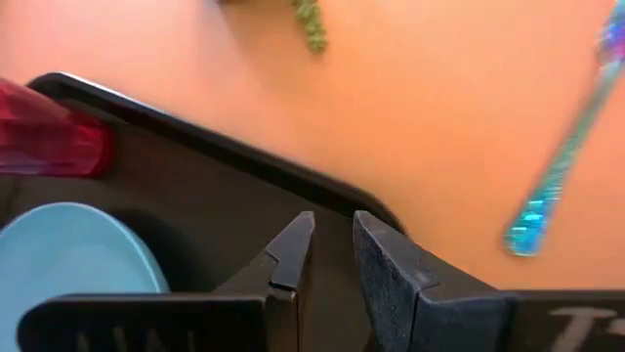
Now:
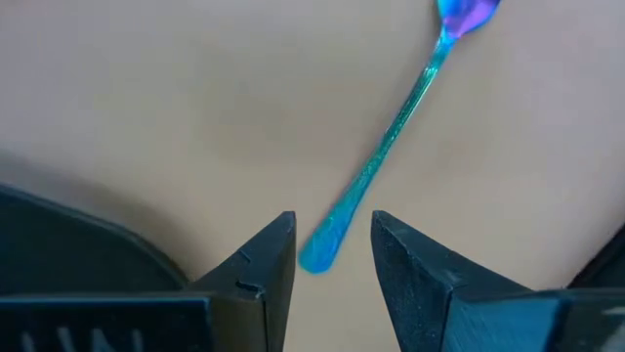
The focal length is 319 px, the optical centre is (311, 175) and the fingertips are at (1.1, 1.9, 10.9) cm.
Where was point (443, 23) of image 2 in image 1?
[603, 56]
